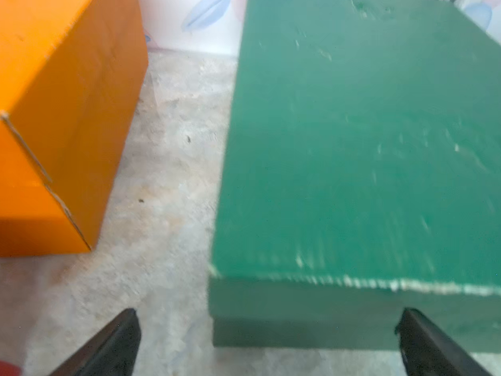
Input: From the jaws, how far left or right is the green shoebox @ <428, 146>? Measure in millimeters. Leave out the unit. Use signs: + is left.
Output: -79
Input: Tell me whether the jaws would still fall short of the green shoebox @ <428, 146> once pushed 100 mm along their axis. Return a boolean.
Output: False
Input: on the wrist cam picture how far up or down is the green shoebox @ <428, 146> from where the fingers aim
Measure in millimeters. Leave out the unit. Use signs: + is up.
Output: 35
